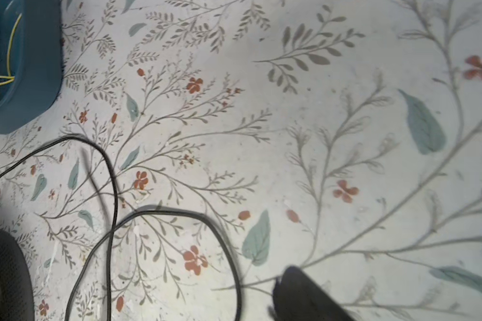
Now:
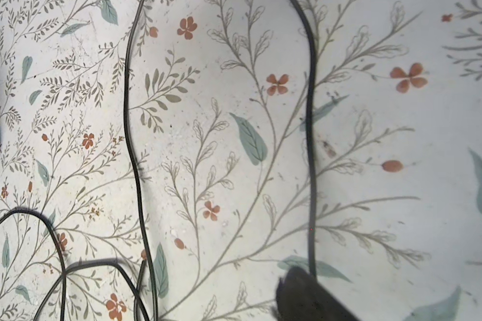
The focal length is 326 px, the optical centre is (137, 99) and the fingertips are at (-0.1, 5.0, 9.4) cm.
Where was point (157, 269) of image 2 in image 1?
[256, 235]
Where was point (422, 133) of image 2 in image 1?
out of view
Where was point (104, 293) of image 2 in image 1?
[183, 243]
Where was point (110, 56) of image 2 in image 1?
[241, 0]
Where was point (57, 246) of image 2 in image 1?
[135, 183]
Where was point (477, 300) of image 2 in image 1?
out of view
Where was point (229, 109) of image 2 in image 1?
[398, 85]
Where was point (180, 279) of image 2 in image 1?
[285, 253]
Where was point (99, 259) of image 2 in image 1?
[183, 209]
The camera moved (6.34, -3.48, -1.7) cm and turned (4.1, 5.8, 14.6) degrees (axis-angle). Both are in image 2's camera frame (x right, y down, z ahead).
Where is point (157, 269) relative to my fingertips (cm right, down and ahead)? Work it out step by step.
Same point in image 1: (256, 235)
Lens distortion: small
With the camera's turn undone = (256, 235) rotated by (-4.1, -5.8, -14.6) degrees = (256, 227)
Shift in x = 256 - 157 = 99 px
Pixels from centre = 256 - 137 = 119 px
Depth = (focal length × move right - pixels from centre × move ahead) / shift = (326 × 6.34 - 119 × (-1.7)) / 99 = (2066.84 - (-202.3)) / 99 = 2269.14 / 99 = 22.9 cm
Right of the camera ≈ 1.4 cm
Down from the camera ≈ 11.2 cm
Offset = (right, down, depth) - fingertips = (1.4, 11.2, 22.9) - (-0.1, 5.0, 9.4) = (1.5, 6.2, 13.5) cm
Between the fingers? no
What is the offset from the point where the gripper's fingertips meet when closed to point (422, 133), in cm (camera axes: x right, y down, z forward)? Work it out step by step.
Same point in image 1: out of view, so can't triangulate
Depth by eye ≈ 15.6 cm
Right of the camera = (x - centre x) × depth / focal length = (422 - 137) × 15.6 / 326 = 13.6 cm
Down from the camera = (y - centre y) × depth / focal length = (133 - 99) × 15.6 / 326 = 1.6 cm
Offset = (right, down, depth) - fingertips = (13.6, 1.6, 15.6) - (-0.1, 5.0, 9.4) = (13.7, -3.4, 6.2) cm
Between the fingers? no
